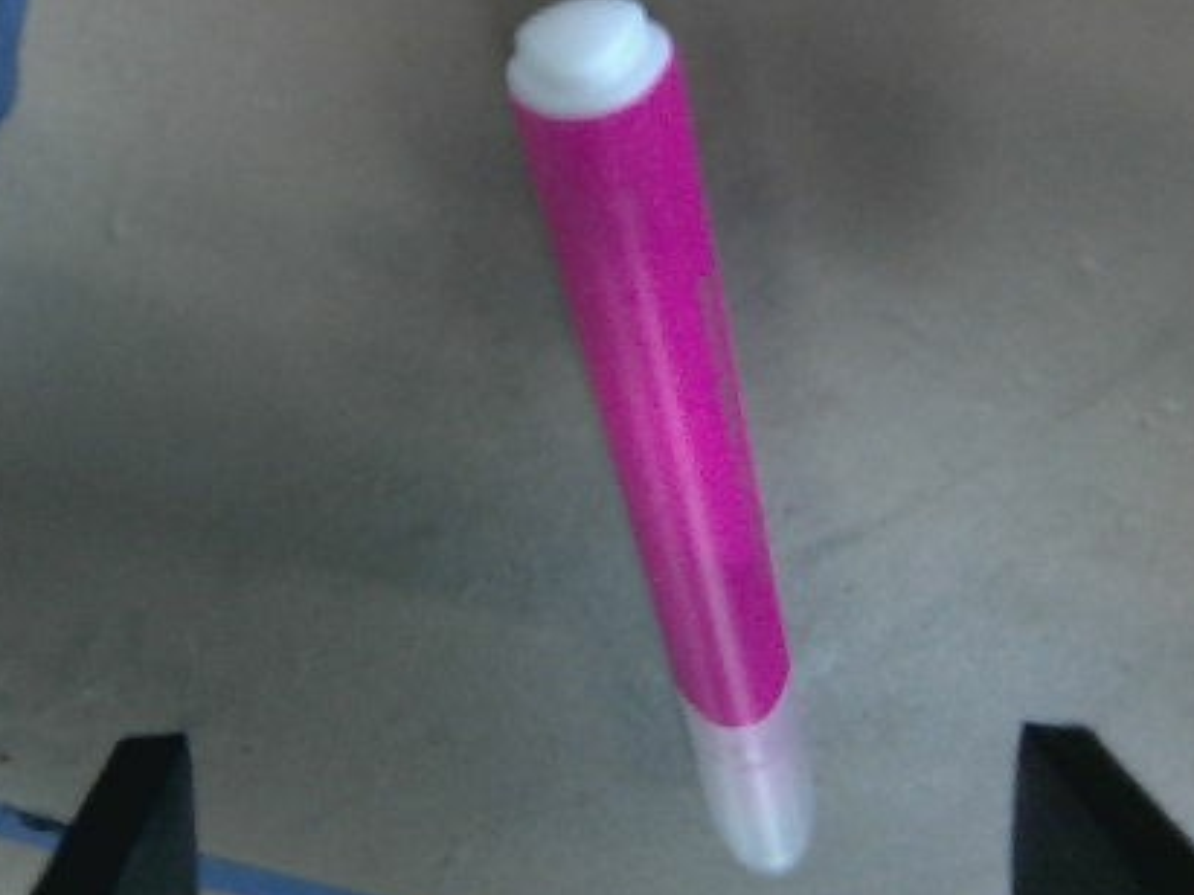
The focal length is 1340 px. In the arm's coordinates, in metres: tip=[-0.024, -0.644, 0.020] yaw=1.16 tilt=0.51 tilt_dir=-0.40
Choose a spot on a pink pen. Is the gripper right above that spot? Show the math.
Pink pen: at (666, 422)
Where the gripper would land: (586, 624)
Gap right in the image ≈ 0.007 m
Gap up in the image ≈ 0.044 m
Image right, in the arm's axes = (cos(yaw), sin(yaw)) = (cos(1.16), sin(1.16)) = (0.399, 0.917)
Image up, in the arm's axes = (-sin(yaw), cos(yaw)) = (-0.917, 0.399)
Move = gap right × image right + gap up × image up = 0.007 × (0.399, 0.917) + 0.044 × (-0.917, 0.399) = (-0.038, 0.024) m
Target = tip + move = (-0.024, -0.644) + (-0.038, 0.024) = (-0.062, -0.620) m
Length of the move = √((-0.038)² + 0.024²) = 0.045 m
Lined up (within 0.02 m)? 0.045 ≥ 0.02, so no
